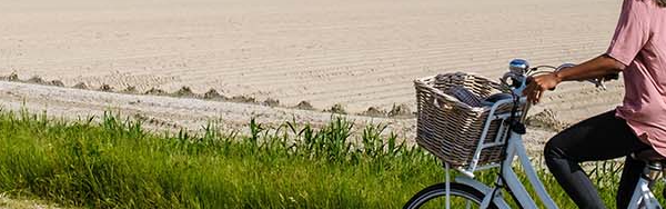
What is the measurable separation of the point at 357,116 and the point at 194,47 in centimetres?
1214

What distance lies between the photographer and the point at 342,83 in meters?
19.2

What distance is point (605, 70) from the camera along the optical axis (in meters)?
5.18

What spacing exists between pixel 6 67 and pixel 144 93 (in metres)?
5.54

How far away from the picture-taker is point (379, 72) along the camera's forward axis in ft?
68.6

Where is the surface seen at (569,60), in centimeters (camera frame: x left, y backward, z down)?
(-373, -2394, -69)

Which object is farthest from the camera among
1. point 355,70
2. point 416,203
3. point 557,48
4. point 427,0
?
point 427,0

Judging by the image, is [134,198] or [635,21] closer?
[635,21]

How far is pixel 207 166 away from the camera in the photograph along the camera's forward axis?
31.4ft

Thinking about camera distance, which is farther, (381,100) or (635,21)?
(381,100)

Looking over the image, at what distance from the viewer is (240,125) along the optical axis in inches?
562

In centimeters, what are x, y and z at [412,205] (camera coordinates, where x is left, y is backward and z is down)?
(-32, -614, 40)

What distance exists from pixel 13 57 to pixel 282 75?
609 centimetres

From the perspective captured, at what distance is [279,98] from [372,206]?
30.5ft

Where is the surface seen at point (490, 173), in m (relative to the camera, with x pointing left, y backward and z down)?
(-0.93, -8.98, 0.41)

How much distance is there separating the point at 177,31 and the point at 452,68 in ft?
39.4

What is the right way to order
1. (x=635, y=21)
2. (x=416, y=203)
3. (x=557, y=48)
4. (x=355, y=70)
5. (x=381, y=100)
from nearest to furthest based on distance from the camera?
(x=635, y=21), (x=416, y=203), (x=381, y=100), (x=355, y=70), (x=557, y=48)

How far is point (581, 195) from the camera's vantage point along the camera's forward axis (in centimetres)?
545

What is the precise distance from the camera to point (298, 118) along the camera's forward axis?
1476 cm

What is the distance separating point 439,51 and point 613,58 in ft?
67.8

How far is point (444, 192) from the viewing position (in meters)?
5.99

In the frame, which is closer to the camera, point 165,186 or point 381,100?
point 165,186

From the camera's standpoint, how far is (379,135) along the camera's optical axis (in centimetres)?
1219
